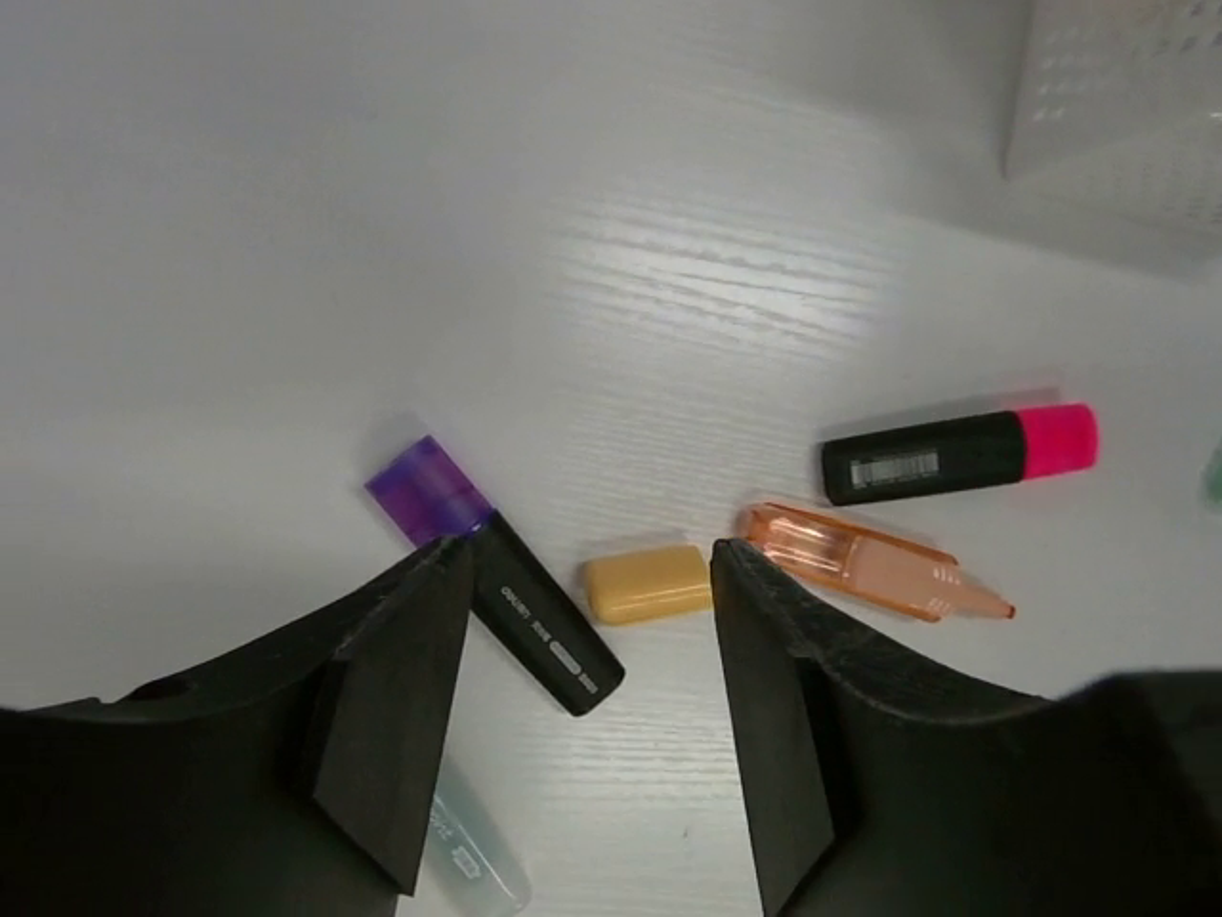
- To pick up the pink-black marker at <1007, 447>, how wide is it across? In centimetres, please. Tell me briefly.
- The pink-black marker at <1007, 447> has a width of 2.5 centimetres.
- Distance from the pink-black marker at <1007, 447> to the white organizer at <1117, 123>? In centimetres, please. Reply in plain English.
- Straight-line distance, the white organizer at <1117, 123> to the pink-black marker at <1007, 447>: 10.7 centimetres.
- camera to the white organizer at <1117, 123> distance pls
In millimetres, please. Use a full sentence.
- From the viewpoint of this photo, the white organizer at <1117, 123> is 226 millimetres away.
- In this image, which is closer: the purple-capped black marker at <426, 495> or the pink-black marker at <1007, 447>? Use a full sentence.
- Of the purple-capped black marker at <426, 495> and the pink-black marker at <1007, 447>, the camera is closer to the purple-capped black marker.
